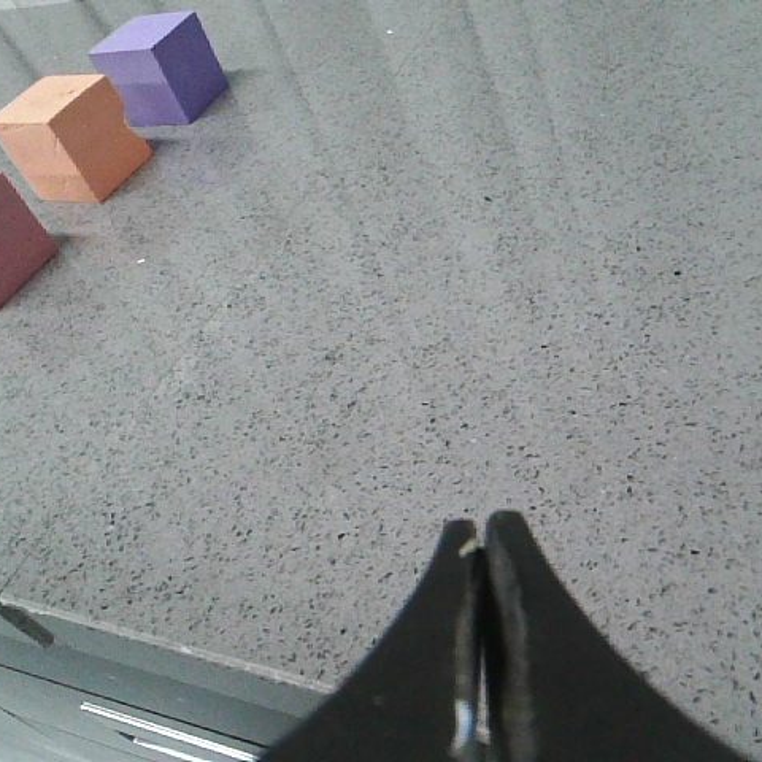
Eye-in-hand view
Reading the image line by line, starting at the top like a page of text, which of the pink cube @ x=15, y=245 or the purple cube @ x=159, y=59 comes earlier? the purple cube
Suppose the pink cube @ x=15, y=245 slid a tiny bit right within the picture. Would its on-screen distance from the purple cube @ x=159, y=59 grow? no
If this photo were cropped to just its left half, would most of the orange cube @ x=64, y=134 survive the crop? yes
